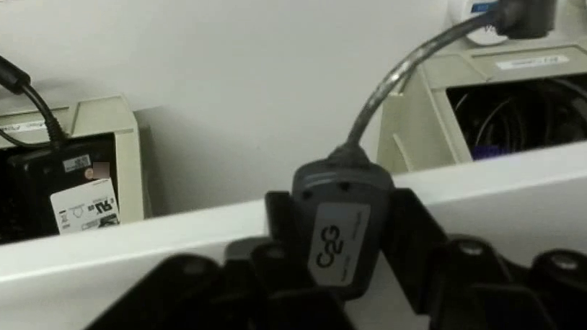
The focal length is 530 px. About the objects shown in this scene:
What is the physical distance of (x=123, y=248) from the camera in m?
0.168

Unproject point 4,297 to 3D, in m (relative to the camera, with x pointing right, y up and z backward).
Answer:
(-0.095, -0.043, -0.165)

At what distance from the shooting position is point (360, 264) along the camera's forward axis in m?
0.170

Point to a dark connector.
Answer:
[526, 11]

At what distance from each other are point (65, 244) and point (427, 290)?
0.117 m

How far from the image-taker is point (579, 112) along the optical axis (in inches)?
19.09

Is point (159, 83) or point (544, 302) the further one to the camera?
point (159, 83)

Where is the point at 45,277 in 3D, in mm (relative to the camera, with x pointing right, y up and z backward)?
(-80, -36, -163)

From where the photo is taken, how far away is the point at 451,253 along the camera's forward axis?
0.128 m

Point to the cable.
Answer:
(345, 190)

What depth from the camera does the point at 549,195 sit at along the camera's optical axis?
0.618 feet

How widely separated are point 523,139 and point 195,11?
12.51 inches

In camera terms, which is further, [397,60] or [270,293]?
[397,60]

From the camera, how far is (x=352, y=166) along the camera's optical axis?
6.37 inches

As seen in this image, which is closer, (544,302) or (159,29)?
(544,302)

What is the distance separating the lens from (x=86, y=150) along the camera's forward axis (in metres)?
0.417

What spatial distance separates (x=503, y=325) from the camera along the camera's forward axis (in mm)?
94

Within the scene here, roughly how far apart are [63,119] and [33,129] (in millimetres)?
25

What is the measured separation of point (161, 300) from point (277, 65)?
1.407 feet
